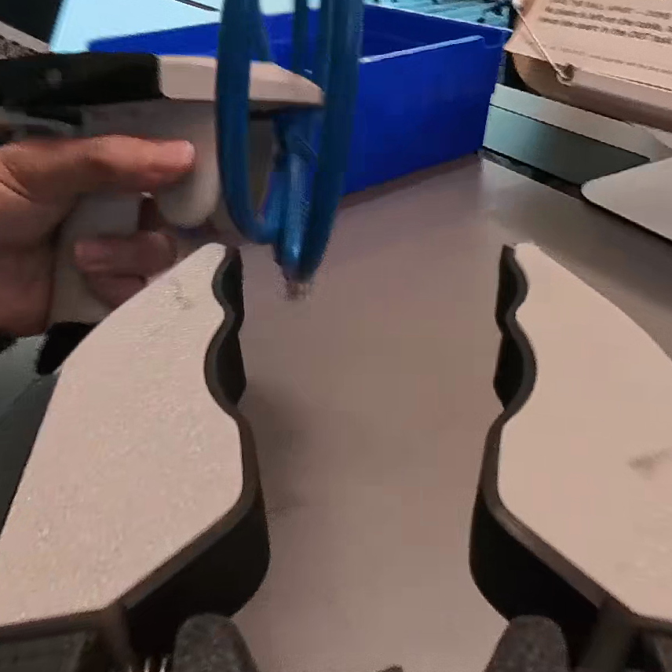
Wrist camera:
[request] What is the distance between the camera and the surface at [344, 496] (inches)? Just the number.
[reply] 10.2
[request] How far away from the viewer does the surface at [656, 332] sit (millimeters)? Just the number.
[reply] 332
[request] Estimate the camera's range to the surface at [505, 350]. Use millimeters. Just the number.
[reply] 102
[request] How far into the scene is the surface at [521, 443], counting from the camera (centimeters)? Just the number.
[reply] 8.1
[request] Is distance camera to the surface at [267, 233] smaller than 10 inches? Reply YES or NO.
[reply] YES
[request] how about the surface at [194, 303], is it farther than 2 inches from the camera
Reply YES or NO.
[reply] YES
